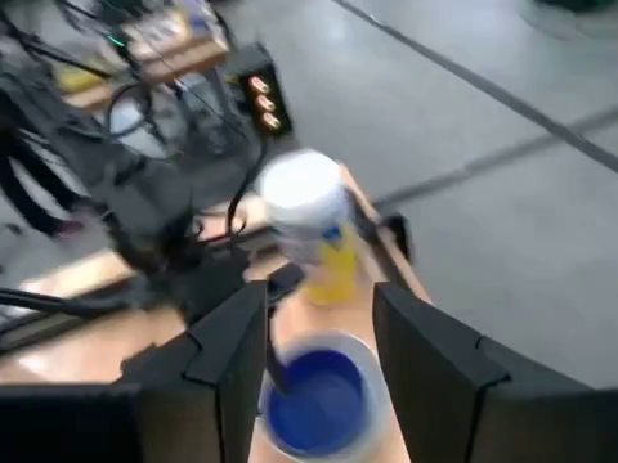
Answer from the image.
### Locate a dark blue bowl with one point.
<317, 394>

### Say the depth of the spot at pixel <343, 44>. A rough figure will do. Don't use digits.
three hundred forty-eight centimetres

